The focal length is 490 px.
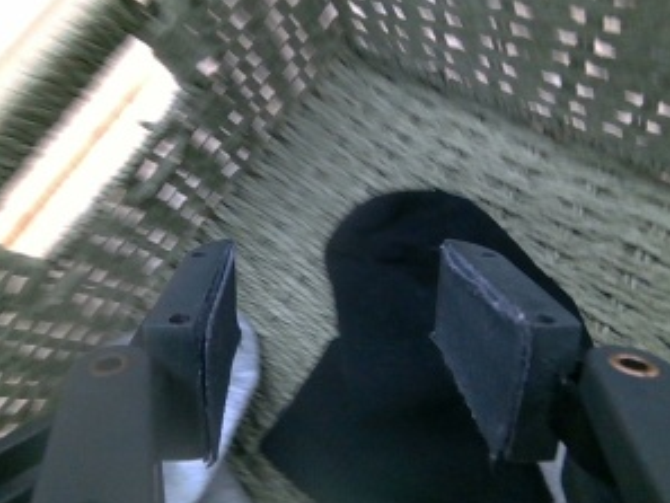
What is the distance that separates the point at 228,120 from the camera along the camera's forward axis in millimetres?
202

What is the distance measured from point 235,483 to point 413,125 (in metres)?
0.168

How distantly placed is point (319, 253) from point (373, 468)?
3.41 inches

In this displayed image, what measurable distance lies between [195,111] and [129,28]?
4.4cm

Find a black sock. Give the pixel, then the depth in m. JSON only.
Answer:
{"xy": [404, 316], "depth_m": 0.192}

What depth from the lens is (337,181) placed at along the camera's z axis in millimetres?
222

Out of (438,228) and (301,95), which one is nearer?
(438,228)

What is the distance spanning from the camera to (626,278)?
184 millimetres

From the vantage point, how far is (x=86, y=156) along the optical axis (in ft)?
0.887

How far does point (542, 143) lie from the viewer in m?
0.207

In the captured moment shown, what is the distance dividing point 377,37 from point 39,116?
0.506ft

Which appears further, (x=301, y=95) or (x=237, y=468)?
(x=301, y=95)

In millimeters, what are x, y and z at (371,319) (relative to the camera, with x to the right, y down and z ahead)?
(14, 27, 196)

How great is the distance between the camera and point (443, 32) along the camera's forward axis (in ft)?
0.662

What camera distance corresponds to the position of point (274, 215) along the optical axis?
0.222 metres

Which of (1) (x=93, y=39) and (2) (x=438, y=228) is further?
(2) (x=438, y=228)

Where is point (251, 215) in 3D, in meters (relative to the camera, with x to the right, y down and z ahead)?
(-0.039, -0.017, 0.225)

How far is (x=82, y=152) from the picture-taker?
0.889 feet
